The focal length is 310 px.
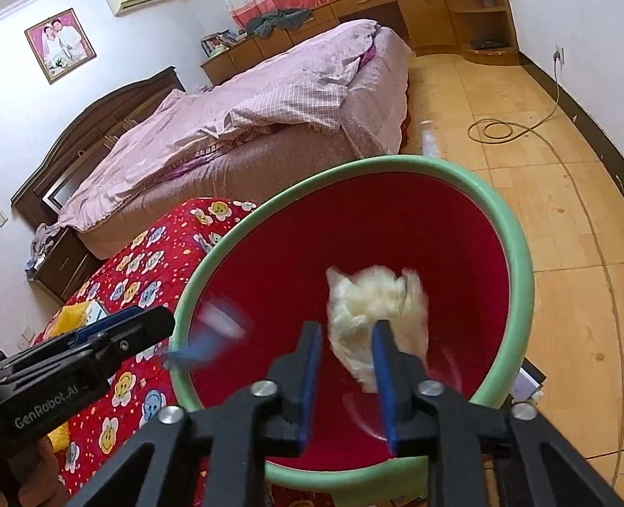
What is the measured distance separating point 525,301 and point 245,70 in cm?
363.3

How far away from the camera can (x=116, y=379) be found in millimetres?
245

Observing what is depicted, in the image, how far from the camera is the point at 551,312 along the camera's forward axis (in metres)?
0.584

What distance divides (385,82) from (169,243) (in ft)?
3.565

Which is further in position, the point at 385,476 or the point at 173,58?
the point at 173,58

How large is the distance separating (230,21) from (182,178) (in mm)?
3157

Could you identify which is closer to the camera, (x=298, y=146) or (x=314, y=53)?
(x=298, y=146)

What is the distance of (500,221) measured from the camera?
0.150 metres

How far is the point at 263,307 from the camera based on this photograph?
29.3 centimetres

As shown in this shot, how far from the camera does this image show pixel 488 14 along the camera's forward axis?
1534 mm

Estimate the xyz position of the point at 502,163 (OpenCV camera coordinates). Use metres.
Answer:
(0.729, -0.351, 1.006)

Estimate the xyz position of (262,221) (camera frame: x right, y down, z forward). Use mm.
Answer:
(-45, -29, 280)

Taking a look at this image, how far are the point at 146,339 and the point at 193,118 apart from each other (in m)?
1.697

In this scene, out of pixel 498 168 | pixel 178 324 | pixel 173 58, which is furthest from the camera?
pixel 173 58

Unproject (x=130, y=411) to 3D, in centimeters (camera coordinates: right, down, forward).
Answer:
(-15.9, 13.3, 20.9)

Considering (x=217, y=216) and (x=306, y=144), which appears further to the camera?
(x=306, y=144)

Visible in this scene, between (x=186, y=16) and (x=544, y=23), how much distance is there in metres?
3.723

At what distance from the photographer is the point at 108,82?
206.2 cm

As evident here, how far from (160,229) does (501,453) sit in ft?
1.567

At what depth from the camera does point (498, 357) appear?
0.116 meters

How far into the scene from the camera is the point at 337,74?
2.824ft

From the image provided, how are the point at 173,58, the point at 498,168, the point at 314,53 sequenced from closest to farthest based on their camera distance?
the point at 498,168, the point at 314,53, the point at 173,58

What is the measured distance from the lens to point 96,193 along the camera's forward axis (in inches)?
63.72
